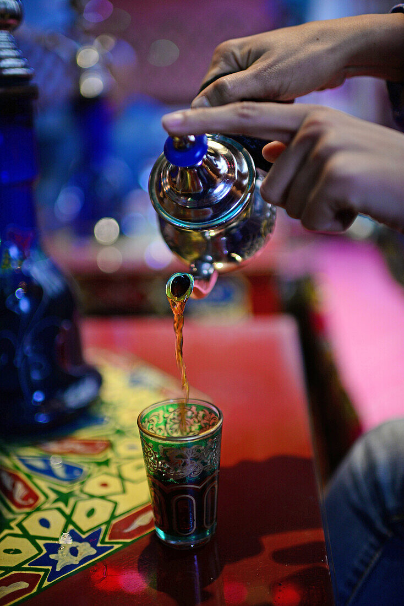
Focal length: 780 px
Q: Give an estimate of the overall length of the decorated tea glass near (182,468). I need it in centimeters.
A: Probably 10.0 cm.
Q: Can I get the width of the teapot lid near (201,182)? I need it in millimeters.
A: About 76 mm, judging by the image.
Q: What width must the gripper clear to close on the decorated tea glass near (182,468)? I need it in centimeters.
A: 4.9 cm or so.
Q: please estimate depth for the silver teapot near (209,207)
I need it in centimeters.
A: Maybe 54.6 cm.
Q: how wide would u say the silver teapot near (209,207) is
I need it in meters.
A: Roughly 0.110 m.
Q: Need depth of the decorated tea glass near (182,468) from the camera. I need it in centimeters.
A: Depth: 51.6 cm.
